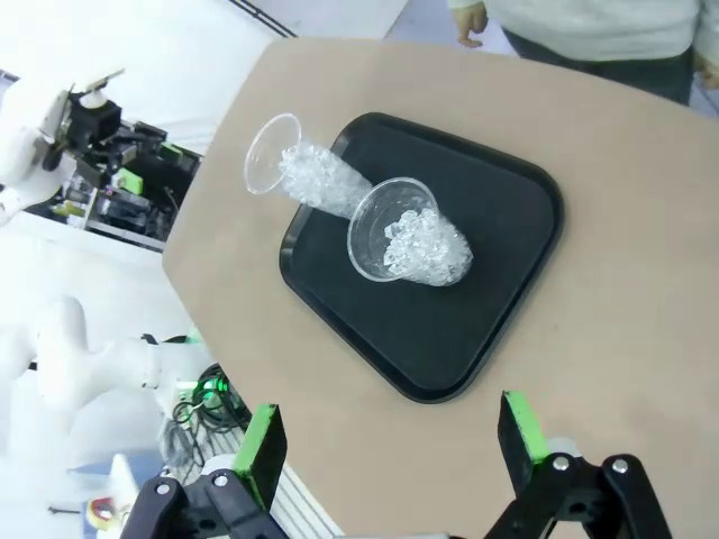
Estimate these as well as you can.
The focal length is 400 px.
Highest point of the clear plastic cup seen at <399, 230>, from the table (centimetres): 11
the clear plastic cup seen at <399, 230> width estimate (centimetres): 8
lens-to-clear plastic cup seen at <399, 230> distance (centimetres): 37
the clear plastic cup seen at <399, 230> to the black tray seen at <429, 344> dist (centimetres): 12
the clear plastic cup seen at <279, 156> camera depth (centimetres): 43
